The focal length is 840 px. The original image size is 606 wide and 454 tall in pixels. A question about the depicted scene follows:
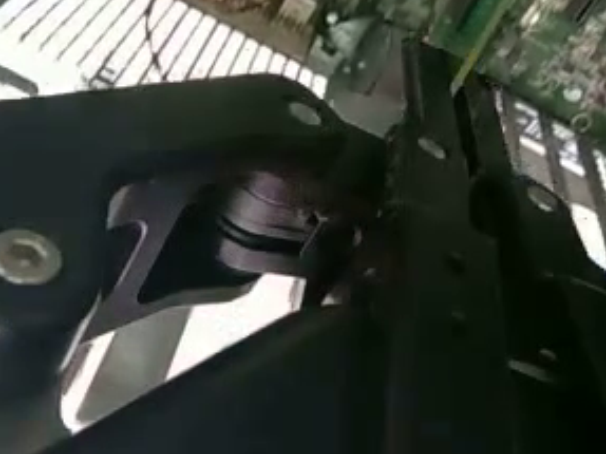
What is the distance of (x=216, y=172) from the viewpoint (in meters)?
0.10

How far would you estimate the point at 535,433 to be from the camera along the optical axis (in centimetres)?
8.6

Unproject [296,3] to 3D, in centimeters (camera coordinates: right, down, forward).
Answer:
(-0.3, -9.4, 34.4)

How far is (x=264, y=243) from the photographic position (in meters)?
0.11

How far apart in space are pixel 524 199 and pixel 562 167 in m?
0.23

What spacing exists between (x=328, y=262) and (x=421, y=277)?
0.03 m

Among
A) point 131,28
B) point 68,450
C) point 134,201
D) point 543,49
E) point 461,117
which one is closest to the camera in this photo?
point 68,450

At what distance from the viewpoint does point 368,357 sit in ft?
0.27

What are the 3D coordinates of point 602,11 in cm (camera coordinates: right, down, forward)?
(12.9, -9.2, 34.2)

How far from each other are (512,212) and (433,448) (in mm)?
58

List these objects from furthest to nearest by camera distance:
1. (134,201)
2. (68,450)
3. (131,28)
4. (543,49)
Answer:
(543,49)
(131,28)
(134,201)
(68,450)

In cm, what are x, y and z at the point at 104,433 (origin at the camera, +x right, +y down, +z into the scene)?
(-1.5, 1.6, 6.7)

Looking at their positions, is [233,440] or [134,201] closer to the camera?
[233,440]

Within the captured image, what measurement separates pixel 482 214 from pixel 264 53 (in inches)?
8.66

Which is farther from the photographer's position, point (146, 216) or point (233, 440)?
point (146, 216)

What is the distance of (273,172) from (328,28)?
0.26 metres

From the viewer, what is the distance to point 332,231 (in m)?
0.12

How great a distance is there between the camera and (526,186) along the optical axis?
12.7 cm

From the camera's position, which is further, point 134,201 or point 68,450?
point 134,201

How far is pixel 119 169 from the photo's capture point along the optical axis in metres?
0.09

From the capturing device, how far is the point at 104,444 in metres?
0.07

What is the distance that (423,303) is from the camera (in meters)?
0.08

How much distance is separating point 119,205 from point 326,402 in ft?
0.10
